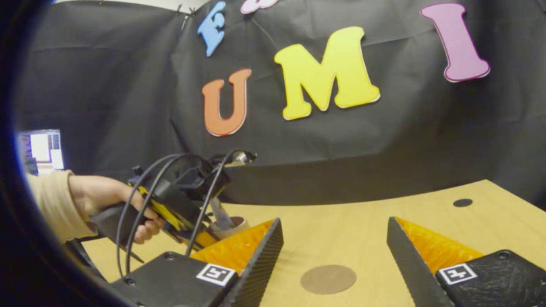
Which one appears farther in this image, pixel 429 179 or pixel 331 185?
pixel 331 185

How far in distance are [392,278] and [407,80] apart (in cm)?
57.8

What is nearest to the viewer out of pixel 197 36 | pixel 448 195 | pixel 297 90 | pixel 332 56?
pixel 448 195

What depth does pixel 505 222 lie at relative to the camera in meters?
0.216

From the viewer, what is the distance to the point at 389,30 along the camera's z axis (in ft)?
1.681

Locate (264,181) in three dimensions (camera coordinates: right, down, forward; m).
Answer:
(-0.037, 0.121, 0.819)

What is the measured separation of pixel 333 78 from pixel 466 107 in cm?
44.5

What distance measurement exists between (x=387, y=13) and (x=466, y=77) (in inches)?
14.85

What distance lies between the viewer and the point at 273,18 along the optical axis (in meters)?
0.801

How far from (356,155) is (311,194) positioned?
22.4cm

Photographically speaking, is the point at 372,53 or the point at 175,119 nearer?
the point at 372,53

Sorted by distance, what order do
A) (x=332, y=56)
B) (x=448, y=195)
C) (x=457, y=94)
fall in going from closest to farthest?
(x=457, y=94)
(x=448, y=195)
(x=332, y=56)

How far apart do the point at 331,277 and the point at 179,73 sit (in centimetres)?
126.7

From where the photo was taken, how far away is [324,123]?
694 mm

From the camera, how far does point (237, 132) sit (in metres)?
0.921

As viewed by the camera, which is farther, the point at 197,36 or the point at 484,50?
the point at 197,36

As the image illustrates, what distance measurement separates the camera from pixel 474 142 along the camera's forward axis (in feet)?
1.343

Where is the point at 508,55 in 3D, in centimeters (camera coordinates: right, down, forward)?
(63.8, -30.1, 25.9)

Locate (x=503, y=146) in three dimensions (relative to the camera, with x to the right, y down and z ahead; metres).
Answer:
(0.633, 0.009, 0.344)

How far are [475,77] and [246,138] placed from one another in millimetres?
852

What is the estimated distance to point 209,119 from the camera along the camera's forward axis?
1.024 m

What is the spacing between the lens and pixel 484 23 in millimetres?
276

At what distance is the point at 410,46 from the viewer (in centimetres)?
47.2
